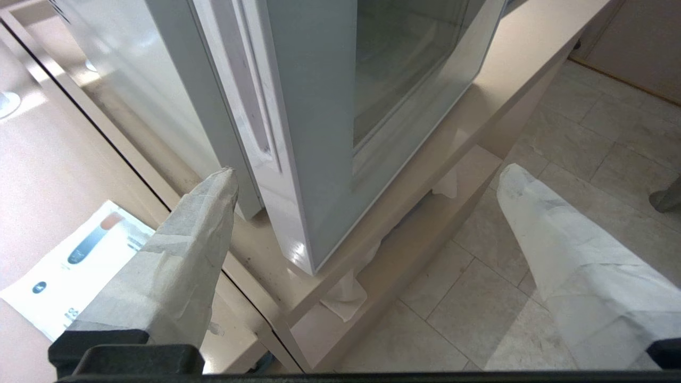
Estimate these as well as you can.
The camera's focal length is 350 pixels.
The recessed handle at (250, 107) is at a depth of 0.18 m.
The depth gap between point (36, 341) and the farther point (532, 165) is 1.23 m.
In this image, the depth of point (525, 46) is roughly 0.56 m.
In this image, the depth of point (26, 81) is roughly 0.51 m.
